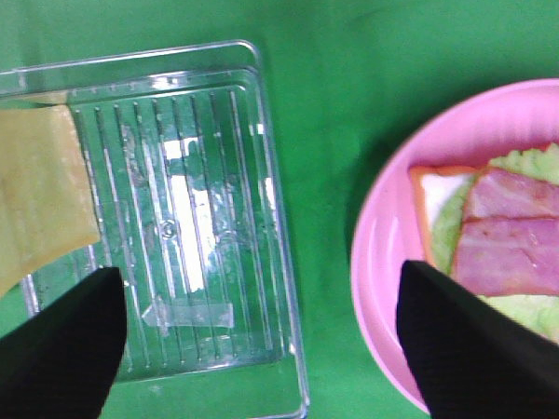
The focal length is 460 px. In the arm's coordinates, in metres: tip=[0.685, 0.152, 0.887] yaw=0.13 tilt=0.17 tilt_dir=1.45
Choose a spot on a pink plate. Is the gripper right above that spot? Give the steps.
Pink plate: pixel (506, 118)
Going straight down, the gripper lands at: (243, 177)
Gap right in the picture ≈ 0.150 m
Gap up in the picture ≈ 0.037 m
Picture right, in the arm's axes = (cos(yaw), sin(yaw)) = (cos(0.13), sin(0.13)) = (0.992, 0.130)
Picture up, in the arm's axes = (-sin(yaw), cos(yaw)) = (-0.130, 0.992)
Move = gap right · picture right + gap up · picture up = 0.150 · (0.992, 0.130) + 0.037 · (-0.130, 0.992) = (0.144, 0.056) m
Goal = tip + move = (0.685, 0.152) + (0.144, 0.056) = (0.829, 0.208) m
Length of the move = √(0.144² + 0.056²) = 0.155 m
Lined up (within 0.02 m)? 0.155 ≥ 0.02, so no
